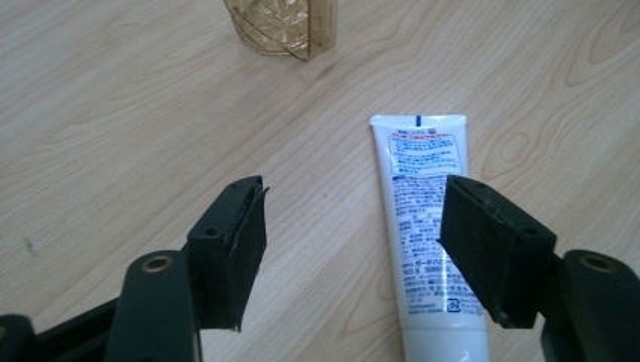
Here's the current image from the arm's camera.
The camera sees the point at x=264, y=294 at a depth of nineteen centimetres.
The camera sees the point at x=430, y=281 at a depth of fifteen centimetres.
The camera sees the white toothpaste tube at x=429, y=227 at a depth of seventeen centimetres.
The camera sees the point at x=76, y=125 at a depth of twenty-four centimetres.
